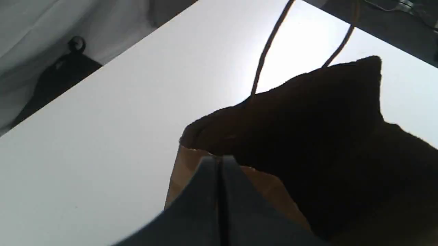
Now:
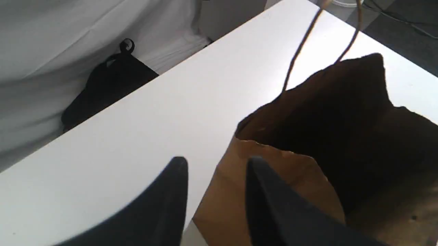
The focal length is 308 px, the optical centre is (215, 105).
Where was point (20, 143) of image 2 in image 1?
out of view
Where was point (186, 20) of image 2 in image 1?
[140, 12]
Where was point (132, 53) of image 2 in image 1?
[84, 52]
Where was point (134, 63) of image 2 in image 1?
[86, 62]
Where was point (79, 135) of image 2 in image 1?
[9, 142]
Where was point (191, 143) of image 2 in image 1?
[140, 136]
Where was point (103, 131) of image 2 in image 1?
[38, 134]
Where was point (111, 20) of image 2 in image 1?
[54, 18]
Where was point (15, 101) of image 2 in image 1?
out of view
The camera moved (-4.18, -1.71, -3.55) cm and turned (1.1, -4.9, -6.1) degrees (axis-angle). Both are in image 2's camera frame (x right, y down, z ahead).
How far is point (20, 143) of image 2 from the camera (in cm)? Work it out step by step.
Match in image 1: out of view, so can't triangulate
Depth by eye ≈ 117.5 cm
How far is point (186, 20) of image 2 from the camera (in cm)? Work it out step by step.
Match in image 1: (140, 12)
Lens distortion: small
Without the rotation = (140, 12) rotated by (-1.1, 4.9, 6.1) degrees = (177, 14)
Parallax in x = 177 − 186 = -9 px, too small to triangulate
Depth by eye ≈ 162.5 cm
